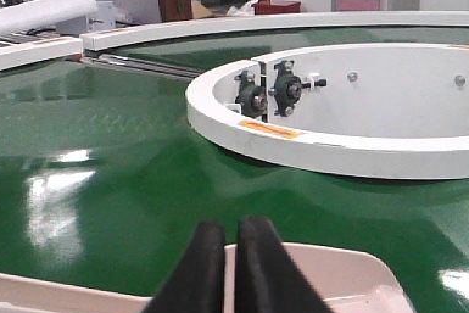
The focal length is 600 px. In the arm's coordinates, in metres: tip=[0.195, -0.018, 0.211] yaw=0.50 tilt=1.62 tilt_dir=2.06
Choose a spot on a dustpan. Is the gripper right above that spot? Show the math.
Dustpan: at (355, 295)
Going straight down, the gripper lands at: (228, 256)
Offset right in the image ≈ 0.086 m
Offset up in the image ≈ 0.255 m, after correcting for the viewing angle (in raw pixels, the point is below the landing spot)
Image right, in the arm's axes = (cos(yaw), sin(yaw)) = (cos(0.50), sin(0.50)) = (0.878, 0.479)
Image up, in the arm's axes = (-sin(yaw), cos(yaw)) = (-0.479, 0.878)
Move = offset right × image right + offset up × image up = 0.086 × (0.878, 0.479) + 0.255 × (-0.479, 0.878) = (-0.047, 0.265) m
Target = tip + move = (0.195, -0.018) + (-0.047, 0.265) = (0.148, 0.247) m
Distance to move = √((-0.047)² + 0.265²) = 0.269 m
Lined up (within 0.02 m)? 0.269 ≥ 0.02, so no
